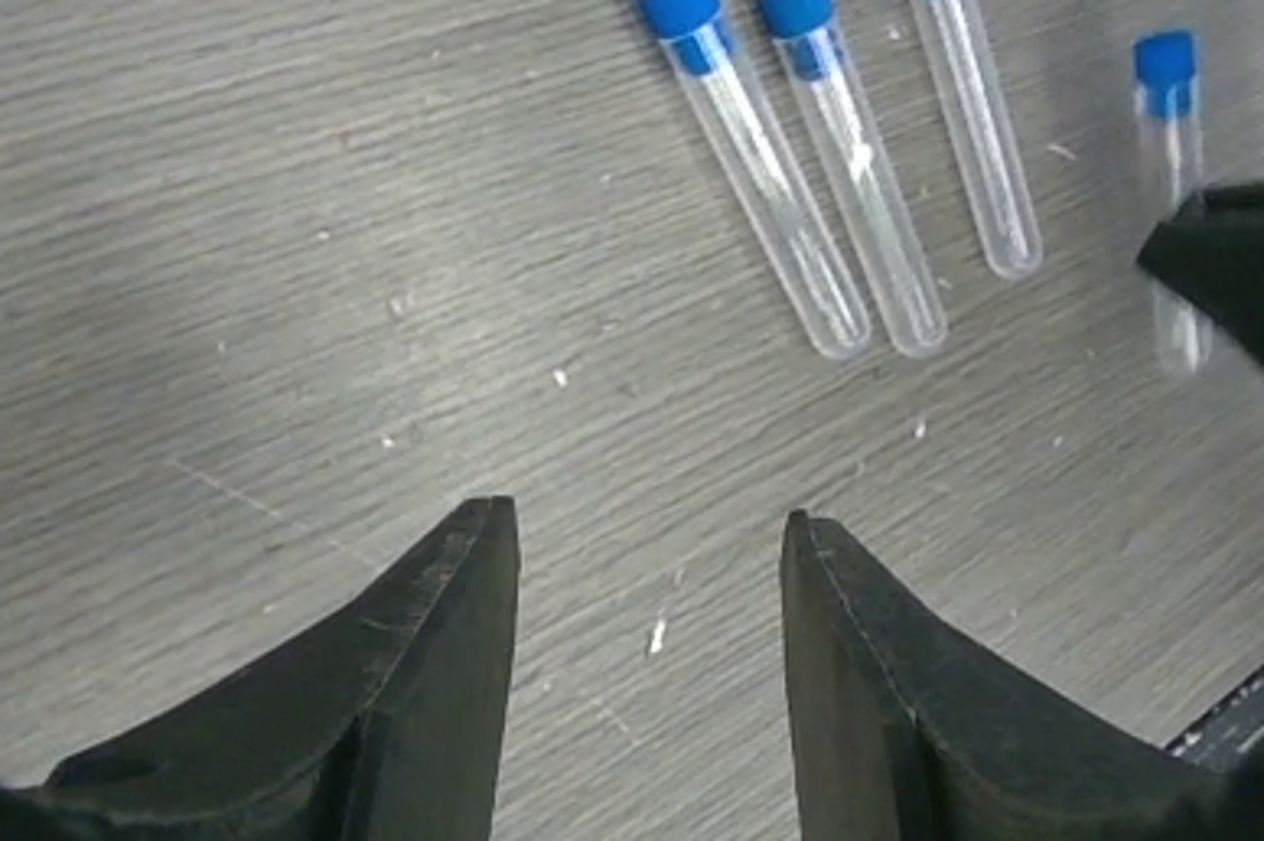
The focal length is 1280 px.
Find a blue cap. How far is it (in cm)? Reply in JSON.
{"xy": [1164, 60], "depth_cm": 27.1}
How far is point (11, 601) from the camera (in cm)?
18.4
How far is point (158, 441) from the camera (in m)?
0.193
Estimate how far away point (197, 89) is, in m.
0.189
